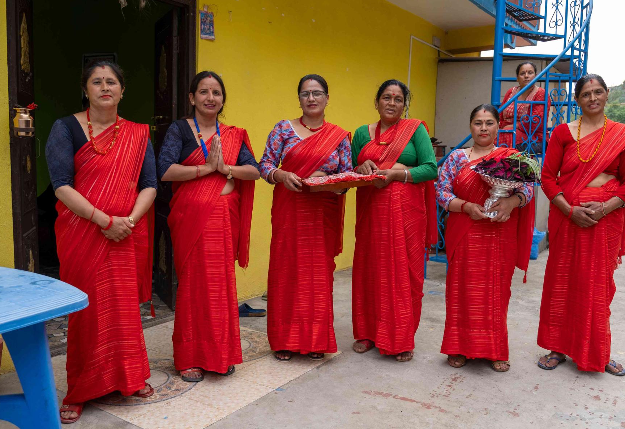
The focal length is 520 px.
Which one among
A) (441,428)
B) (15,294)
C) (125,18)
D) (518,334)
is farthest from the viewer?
(125,18)

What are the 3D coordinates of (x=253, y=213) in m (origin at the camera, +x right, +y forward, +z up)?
(-0.61, 5.39, 0.02)

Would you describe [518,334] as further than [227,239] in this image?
Yes

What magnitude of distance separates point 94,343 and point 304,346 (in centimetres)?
136

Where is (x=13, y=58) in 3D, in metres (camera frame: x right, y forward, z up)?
(-1.87, 3.28, 0.98)

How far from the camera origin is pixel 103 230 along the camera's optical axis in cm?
273

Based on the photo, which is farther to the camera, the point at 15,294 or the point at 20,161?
the point at 20,161

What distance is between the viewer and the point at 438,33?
8.84 meters

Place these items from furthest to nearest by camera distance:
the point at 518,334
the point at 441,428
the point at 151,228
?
the point at 518,334
the point at 151,228
the point at 441,428

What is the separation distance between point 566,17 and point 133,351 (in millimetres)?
6873

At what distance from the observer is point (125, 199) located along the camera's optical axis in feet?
9.33

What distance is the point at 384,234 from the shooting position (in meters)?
3.54

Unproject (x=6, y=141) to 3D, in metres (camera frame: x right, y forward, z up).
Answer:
(-1.93, 3.30, 0.46)

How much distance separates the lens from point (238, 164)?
3360 millimetres

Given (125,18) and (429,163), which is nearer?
(429,163)

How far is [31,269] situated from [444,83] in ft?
23.8

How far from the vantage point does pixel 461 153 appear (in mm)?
3548

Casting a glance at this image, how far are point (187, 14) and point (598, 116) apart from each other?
3.29m

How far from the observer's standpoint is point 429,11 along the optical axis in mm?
7844

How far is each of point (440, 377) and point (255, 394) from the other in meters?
1.21

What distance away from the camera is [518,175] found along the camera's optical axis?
3.11m

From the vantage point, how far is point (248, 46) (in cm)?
505

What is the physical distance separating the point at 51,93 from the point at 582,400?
7.22 metres
